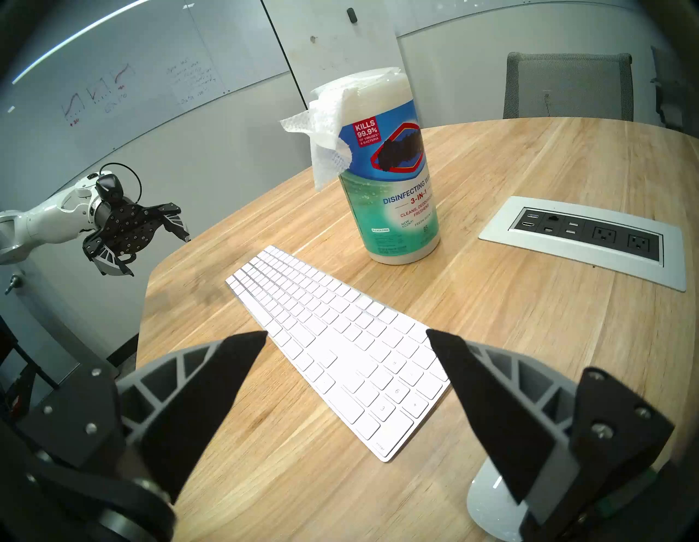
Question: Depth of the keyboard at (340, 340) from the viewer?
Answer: From where the picture was taken, the keyboard at (340, 340) is about 27.8 cm away.

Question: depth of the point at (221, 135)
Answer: The camera depth at the point at (221, 135) is 179.6 cm.

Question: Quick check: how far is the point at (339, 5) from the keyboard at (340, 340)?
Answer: The estimated distance from the keyboard at (340, 340) to the point at (339, 5) is 254.5 cm.

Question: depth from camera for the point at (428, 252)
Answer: Measured from the camera, the point at (428, 252) is 34.4 cm away.

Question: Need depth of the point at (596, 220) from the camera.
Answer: Relative to the camera, the point at (596, 220) sits at a depth of 28.5 cm.

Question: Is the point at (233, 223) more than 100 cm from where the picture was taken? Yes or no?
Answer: no

